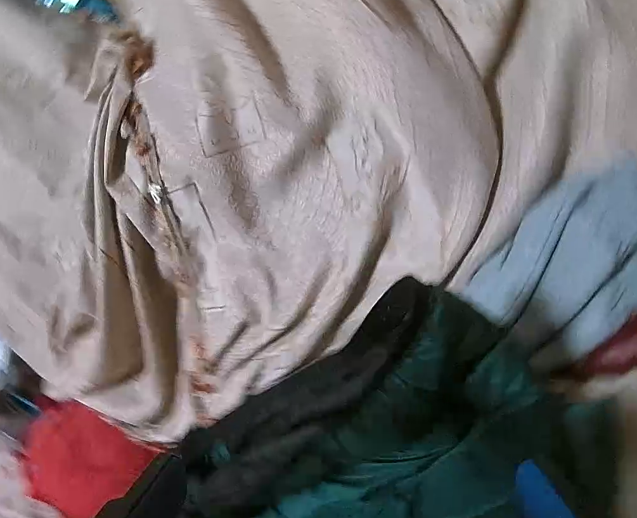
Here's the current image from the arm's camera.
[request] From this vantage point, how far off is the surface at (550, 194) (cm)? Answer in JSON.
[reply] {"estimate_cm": 25.5}
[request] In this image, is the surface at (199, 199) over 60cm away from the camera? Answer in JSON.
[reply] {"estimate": false}
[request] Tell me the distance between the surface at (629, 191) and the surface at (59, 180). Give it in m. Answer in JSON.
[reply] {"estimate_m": 0.815}
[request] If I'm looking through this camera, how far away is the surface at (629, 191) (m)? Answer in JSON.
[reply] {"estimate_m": 0.191}
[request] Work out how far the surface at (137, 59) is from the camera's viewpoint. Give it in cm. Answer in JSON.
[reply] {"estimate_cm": 46.1}
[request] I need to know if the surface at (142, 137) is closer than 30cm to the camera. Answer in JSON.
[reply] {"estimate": false}
